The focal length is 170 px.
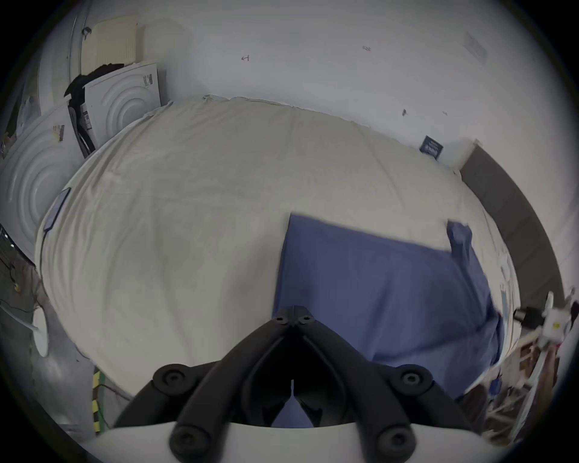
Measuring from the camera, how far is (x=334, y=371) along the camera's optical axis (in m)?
0.049

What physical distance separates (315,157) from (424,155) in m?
0.858

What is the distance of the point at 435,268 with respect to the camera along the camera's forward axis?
26.2 centimetres

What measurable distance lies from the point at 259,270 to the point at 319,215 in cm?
14.1

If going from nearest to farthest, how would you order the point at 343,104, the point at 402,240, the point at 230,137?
the point at 402,240 → the point at 230,137 → the point at 343,104

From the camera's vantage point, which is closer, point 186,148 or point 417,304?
point 417,304

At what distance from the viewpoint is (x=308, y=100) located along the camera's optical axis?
0.779m

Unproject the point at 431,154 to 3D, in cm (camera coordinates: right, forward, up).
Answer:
(96.9, 83.7, 53.3)

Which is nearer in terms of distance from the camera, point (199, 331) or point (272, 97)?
point (199, 331)

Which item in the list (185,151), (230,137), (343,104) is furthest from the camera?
(343,104)

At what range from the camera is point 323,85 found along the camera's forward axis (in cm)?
69.9

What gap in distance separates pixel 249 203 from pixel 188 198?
0.372 feet

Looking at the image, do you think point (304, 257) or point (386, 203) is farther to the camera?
point (386, 203)

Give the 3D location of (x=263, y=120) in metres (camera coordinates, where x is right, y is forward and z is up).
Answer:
(-0.093, 0.522, 0.395)

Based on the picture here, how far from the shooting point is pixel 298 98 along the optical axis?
77.6 centimetres

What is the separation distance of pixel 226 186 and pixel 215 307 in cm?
21.3

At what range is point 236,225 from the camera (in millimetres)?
254

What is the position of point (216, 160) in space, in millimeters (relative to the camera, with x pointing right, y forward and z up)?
(-162, 340, 160)

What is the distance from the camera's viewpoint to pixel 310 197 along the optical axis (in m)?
0.316

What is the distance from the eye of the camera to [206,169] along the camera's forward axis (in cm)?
31.8

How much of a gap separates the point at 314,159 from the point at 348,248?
25.8 centimetres

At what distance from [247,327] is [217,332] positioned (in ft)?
0.122

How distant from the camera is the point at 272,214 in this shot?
27.8 cm
